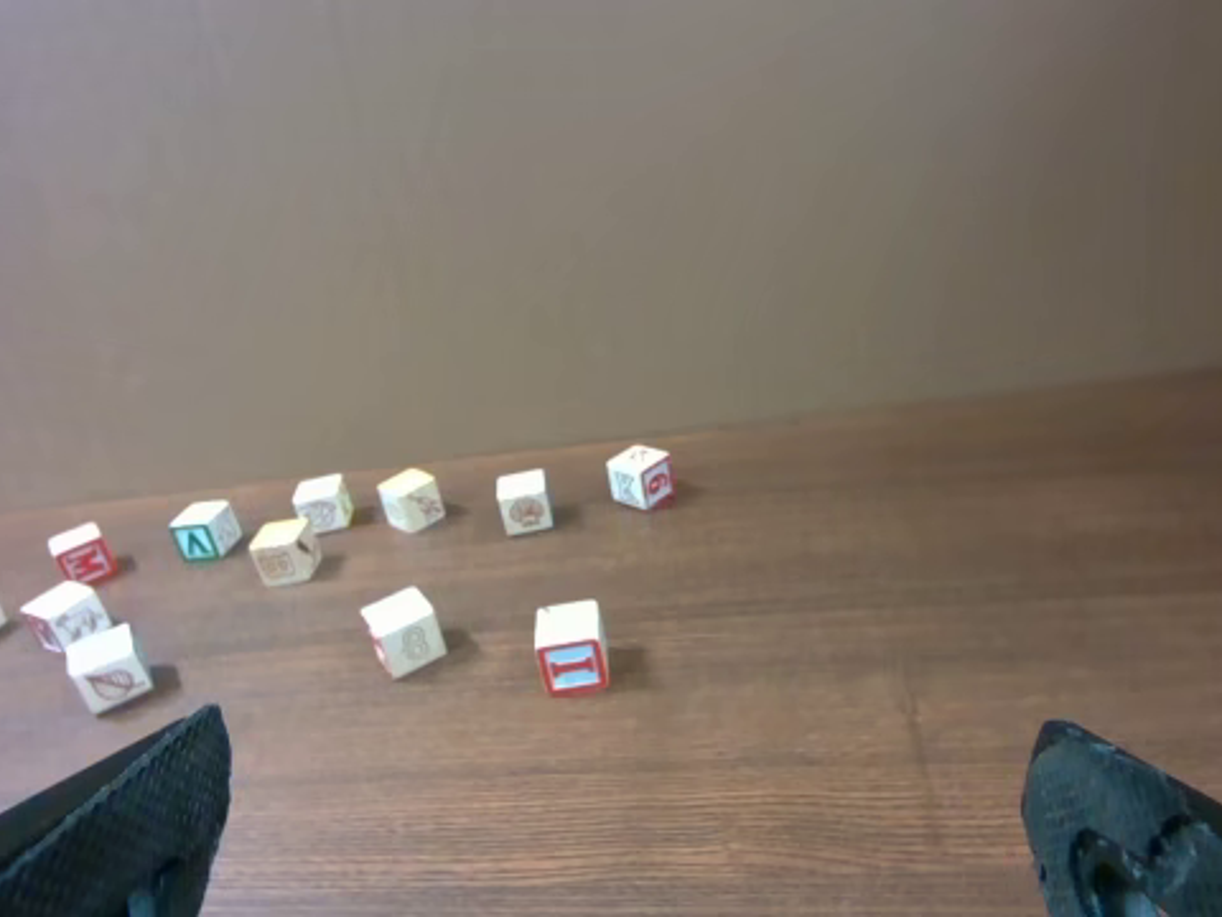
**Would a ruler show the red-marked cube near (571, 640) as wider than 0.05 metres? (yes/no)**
No.

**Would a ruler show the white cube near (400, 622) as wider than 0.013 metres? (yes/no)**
Yes.

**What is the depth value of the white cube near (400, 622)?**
The distance between the lens and the white cube near (400, 622) is 0.409 metres.

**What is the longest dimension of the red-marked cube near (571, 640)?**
The physical length of the red-marked cube near (571, 640) comes to roughly 0.042 metres.

